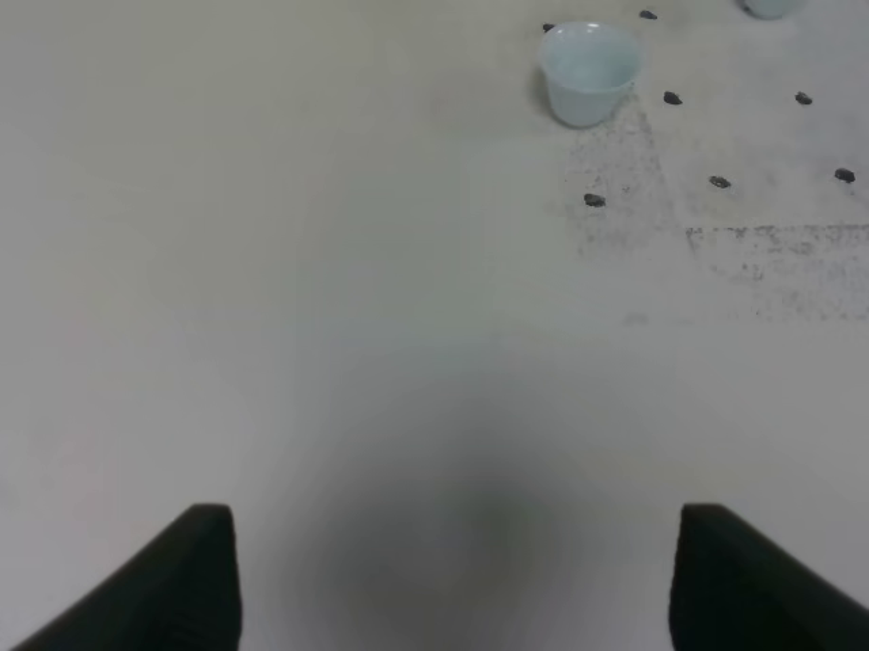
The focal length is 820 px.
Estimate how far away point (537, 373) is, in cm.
38.4
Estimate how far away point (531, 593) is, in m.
0.33
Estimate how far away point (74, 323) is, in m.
0.39
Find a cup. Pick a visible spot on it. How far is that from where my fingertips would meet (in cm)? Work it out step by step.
Where the fingertips would meet: at (464, 530), depth: about 12.4 cm
Cup: at (589, 60), depth: about 47.1 cm
Ahead = object depth - fingertip depth = 47.1 - 12.4 = 34.7 cm
Right of the fingertips: about 8.0 cm
Down from the fingertips: about -18.3 cm
Distance = sqrt(ahead^2 + right^2 + down^2) = sqrt(34.7^2 + 8.0^2 + (-18.3)^2) = 40.0 cm
